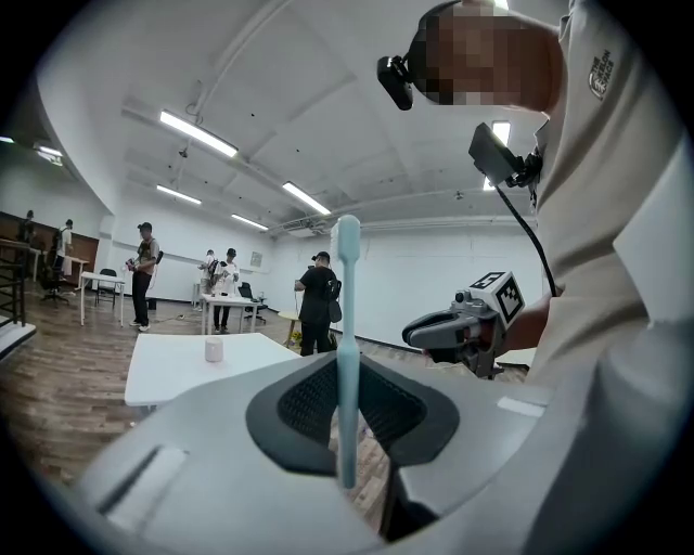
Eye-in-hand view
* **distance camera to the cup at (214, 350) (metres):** 0.57
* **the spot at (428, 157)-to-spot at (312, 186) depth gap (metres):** 1.27
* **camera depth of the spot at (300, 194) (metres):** 2.86
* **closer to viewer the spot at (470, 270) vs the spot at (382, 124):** spot at (382, 124)
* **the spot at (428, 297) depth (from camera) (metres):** 3.35
